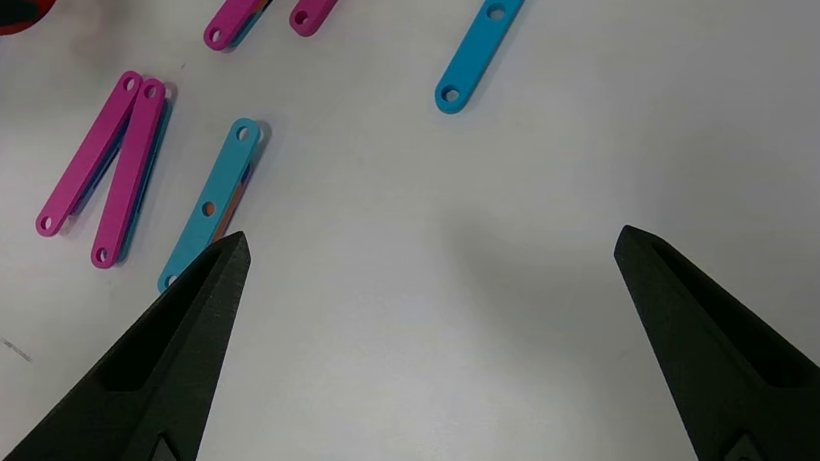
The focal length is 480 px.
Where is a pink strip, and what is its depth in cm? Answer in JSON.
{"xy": [151, 101], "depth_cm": 31.2}
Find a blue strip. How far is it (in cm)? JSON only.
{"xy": [491, 24], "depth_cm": 25.7}
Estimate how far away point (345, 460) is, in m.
0.257
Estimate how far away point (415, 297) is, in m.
0.257
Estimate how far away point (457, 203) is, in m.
0.258
